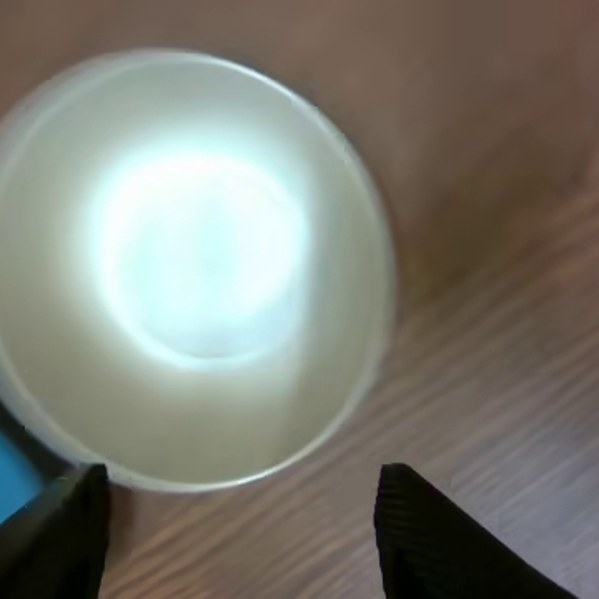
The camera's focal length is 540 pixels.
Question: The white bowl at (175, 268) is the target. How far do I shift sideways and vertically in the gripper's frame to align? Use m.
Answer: left: 0.030 m; down: 0.028 m

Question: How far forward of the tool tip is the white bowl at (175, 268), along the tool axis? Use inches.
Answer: 7.1 in

